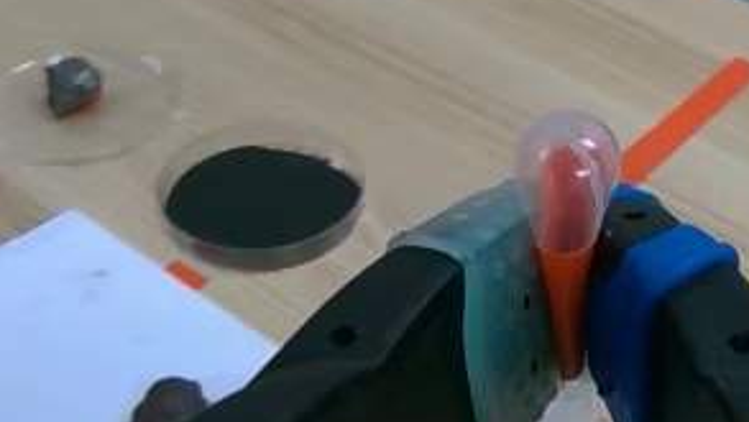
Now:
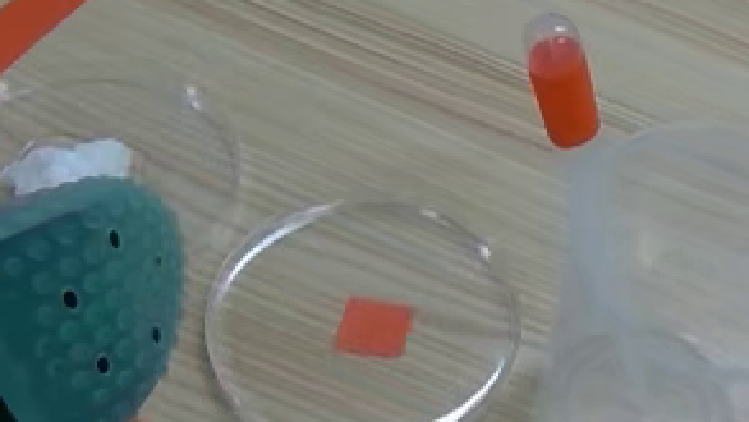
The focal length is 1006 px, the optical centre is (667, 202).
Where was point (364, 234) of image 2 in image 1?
out of view
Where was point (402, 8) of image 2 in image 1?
out of view
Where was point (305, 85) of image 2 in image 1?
hidden
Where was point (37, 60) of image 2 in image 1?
hidden
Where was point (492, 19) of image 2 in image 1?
out of view
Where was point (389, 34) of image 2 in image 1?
out of view
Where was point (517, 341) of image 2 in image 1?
out of view
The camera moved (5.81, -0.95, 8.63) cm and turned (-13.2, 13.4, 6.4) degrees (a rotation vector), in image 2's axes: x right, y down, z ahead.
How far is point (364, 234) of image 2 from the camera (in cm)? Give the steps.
In image 1: out of view, so can't triangulate
Depth ≈ 32.9 cm
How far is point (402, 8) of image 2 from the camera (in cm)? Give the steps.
In image 1: out of view, so can't triangulate
Depth ≈ 39.7 cm
